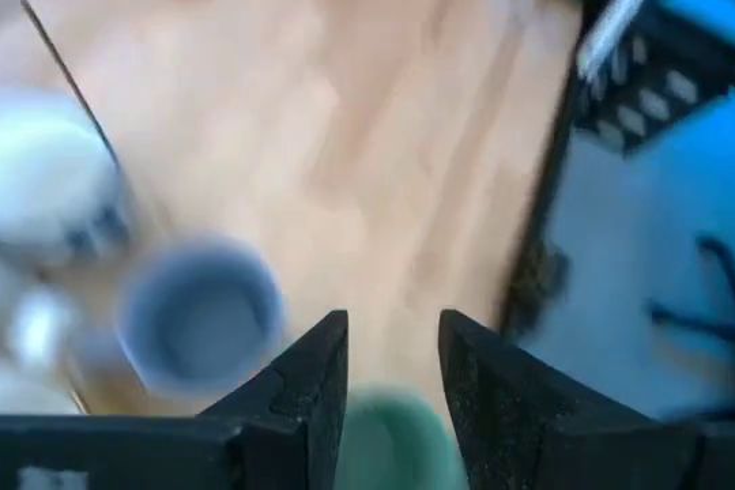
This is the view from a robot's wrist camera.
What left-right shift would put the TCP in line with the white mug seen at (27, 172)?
Just about 20.0 cm left.
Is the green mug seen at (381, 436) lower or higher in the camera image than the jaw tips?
In the camera image, the green mug seen at (381, 436) appears lower than the jaw tips.
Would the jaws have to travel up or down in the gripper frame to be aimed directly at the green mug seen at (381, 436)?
Shift down.
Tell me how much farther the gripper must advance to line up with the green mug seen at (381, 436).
Around 18.3 cm forward.
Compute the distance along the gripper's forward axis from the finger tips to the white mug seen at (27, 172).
15.8 cm along the approach axis.
